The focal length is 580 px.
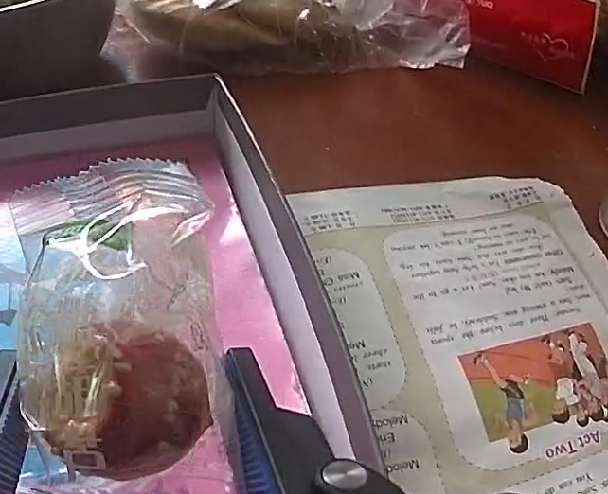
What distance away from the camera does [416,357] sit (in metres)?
0.205

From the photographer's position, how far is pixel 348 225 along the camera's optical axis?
0.817 ft

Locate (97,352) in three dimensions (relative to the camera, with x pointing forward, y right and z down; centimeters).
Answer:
(8.6, -3.2, 1.7)

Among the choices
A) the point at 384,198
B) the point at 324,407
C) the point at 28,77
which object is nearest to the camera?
the point at 324,407

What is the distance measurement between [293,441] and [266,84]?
0.279 meters

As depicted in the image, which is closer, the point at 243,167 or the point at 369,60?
the point at 243,167

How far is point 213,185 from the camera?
0.809ft

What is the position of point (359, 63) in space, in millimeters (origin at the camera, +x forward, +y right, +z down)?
(358, 39, -114)

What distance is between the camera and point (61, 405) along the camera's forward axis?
0.083m

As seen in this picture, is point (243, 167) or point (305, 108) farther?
point (305, 108)

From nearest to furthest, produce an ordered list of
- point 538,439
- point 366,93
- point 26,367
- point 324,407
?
point 26,367 → point 324,407 → point 538,439 → point 366,93

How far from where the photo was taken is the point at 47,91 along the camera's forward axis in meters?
0.309

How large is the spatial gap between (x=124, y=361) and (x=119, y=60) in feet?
1.016

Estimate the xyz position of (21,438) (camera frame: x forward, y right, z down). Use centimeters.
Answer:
(8.7, -4.6, 3.4)

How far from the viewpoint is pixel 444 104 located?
1.109 feet

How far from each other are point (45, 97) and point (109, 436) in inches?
7.91

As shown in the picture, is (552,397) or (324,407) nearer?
(324,407)

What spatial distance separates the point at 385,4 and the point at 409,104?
0.203 feet

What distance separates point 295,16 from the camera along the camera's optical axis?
0.324 meters

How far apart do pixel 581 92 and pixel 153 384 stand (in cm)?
37.8

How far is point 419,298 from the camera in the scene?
0.224 meters

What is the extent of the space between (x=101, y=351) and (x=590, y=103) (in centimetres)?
38.2

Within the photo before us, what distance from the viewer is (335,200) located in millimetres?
261
